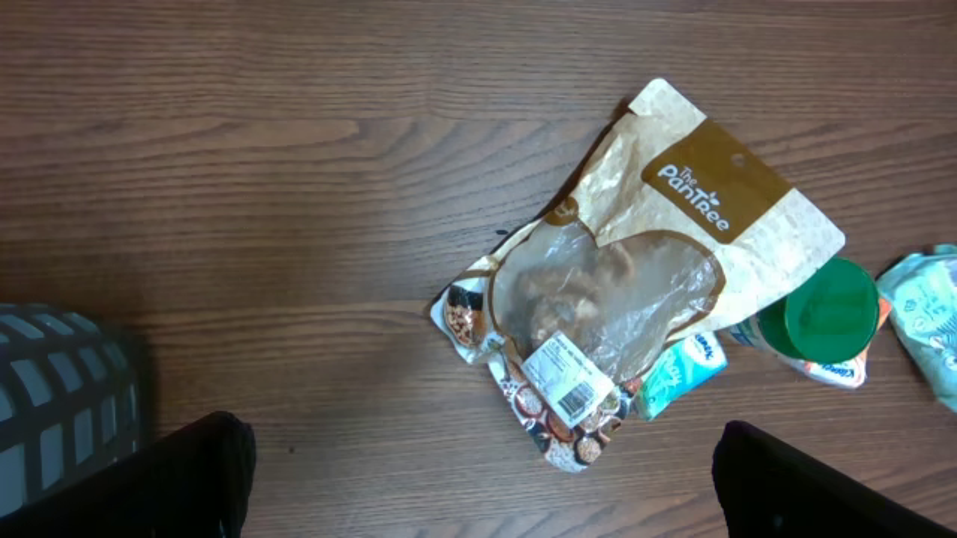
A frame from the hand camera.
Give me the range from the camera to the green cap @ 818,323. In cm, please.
Close to 28.7 centimetres.
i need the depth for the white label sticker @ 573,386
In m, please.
That's 0.291 metres.
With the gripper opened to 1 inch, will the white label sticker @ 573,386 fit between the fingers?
no
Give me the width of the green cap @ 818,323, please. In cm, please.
roughly 6.8 centimetres
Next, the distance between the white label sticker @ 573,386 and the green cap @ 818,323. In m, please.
That's roughly 0.151 metres.
